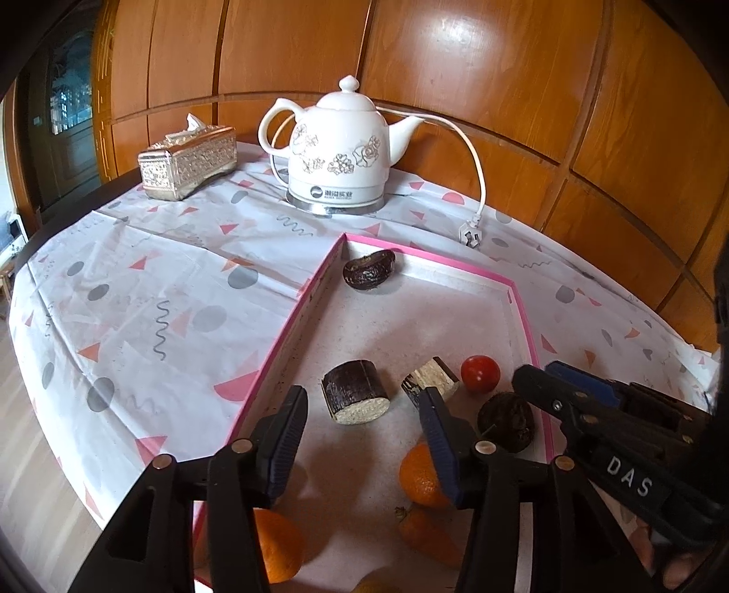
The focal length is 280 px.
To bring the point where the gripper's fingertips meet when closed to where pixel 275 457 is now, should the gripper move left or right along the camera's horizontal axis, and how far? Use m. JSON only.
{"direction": "left", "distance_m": 0.026}

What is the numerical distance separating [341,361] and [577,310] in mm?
337

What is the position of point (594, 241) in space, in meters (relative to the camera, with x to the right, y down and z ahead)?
(0.435, -0.144, 0.375)

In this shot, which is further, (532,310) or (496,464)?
(532,310)

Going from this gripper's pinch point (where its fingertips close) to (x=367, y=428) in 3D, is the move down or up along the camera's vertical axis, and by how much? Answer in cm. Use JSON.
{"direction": "down", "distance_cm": 3.4}

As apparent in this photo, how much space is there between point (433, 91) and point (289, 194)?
297 mm

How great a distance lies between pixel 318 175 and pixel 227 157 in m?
0.25

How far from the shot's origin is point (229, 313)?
0.22 metres

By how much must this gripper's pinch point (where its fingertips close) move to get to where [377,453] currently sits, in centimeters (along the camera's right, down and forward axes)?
(1.0, 4.7, 2.5)

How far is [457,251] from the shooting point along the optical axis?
1.024 ft

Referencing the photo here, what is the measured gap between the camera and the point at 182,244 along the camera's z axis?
0.27 m

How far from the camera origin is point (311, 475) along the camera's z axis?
14.0cm

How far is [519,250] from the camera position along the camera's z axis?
39.1 cm

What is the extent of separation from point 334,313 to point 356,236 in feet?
0.29

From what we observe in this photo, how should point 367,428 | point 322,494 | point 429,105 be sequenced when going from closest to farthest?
point 322,494
point 367,428
point 429,105

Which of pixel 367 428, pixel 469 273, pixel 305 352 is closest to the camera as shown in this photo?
pixel 367 428

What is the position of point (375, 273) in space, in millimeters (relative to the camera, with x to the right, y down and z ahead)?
(11, -37, 232)

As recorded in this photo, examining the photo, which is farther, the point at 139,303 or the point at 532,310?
the point at 532,310

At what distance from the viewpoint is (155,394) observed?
0.15 metres

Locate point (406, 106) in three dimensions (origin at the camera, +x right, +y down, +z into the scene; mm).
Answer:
(76, -361, 376)

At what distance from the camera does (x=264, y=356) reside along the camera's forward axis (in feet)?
0.64

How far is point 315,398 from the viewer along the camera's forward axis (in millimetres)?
175

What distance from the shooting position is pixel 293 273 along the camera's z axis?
0.26 metres

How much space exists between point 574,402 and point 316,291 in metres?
0.20

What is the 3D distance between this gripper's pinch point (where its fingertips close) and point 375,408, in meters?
0.03

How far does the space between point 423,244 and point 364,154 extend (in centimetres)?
13.9

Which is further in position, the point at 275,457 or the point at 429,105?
the point at 429,105
